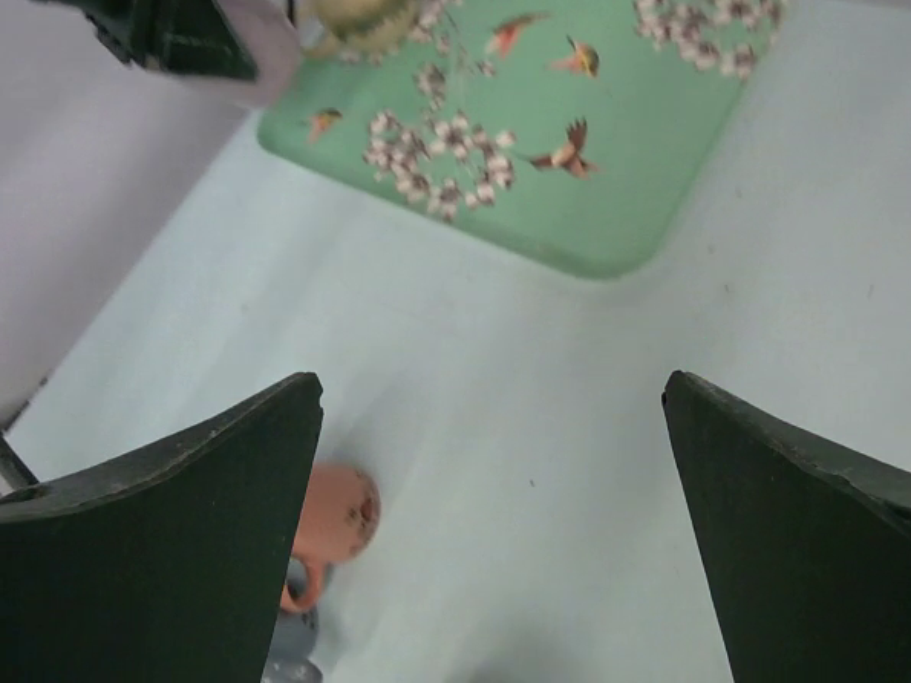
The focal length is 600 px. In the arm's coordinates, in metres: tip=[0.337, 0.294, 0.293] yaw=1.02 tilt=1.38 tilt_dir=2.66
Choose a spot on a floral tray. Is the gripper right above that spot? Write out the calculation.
Floral tray: pixel (553, 104)
Spot straight below the gripper: (639, 532)
Error right in the picture ≈ -0.031 m
Error up in the picture ≈ 0.355 m
Picture right, in the arm's axes = (cos(yaw), sin(yaw)) = (cos(1.02), sin(1.02)) = (0.523, 0.852)
Picture up, in the arm's axes = (-sin(yaw), cos(yaw)) = (-0.852, 0.523)
Move = error right × picture right + error up × picture up = -0.031 × (0.523, 0.852) + 0.355 × (-0.852, 0.523) = (-0.319, 0.159) m
Goal = tip + move = (0.337, 0.294) + (-0.319, 0.159) = (0.018, 0.453) m
Distance to move = √((-0.319)² + 0.159²) = 0.356 m
Lined up (within 0.02 m)? 0.356 ≥ 0.02, so no
